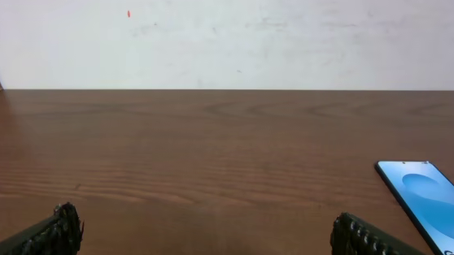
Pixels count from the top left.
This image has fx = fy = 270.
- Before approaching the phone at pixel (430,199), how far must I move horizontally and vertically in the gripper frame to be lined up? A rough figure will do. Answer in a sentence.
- In gripper coordinates, pointing the fingers straight at the phone at pixel (430,199) calls for a shift of 27 cm to the right and 13 cm down.
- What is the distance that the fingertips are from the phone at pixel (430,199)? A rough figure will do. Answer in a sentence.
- The distance from the fingertips to the phone at pixel (430,199) is 34 cm.
